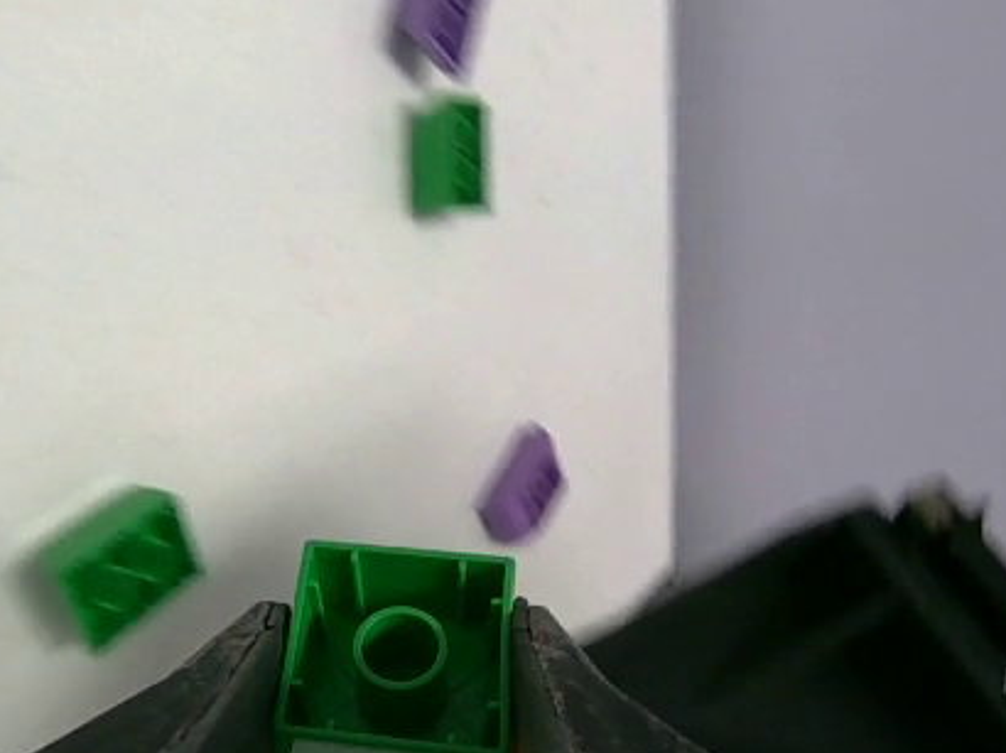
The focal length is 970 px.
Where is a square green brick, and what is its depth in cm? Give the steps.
Pixel: (447, 138)
Edges: (449, 99), (449, 209)
Size in the image = 209 - 99 = 110 px
True size ≈ 4.4 cm
Depth = focal length · true size / size in the image = 970 · 4.4 / 110 = 38.8 cm
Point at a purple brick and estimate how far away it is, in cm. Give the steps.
Pixel: (526, 489)
Edges: (493, 539), (552, 442)
Size in the image = √((552 - 493)² + (539 - 442)²) = 114 px
True size ≈ 6.1 cm
Depth = focal length · true size / size in the image = 970 · 6.1 / 114 = 51.9 cm
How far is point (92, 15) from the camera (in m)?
0.280
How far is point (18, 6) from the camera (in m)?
0.261
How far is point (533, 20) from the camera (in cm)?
48.6
